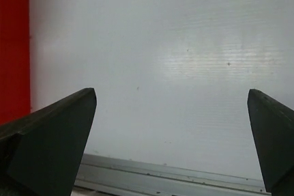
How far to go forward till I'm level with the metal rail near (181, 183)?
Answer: 0.025 meters
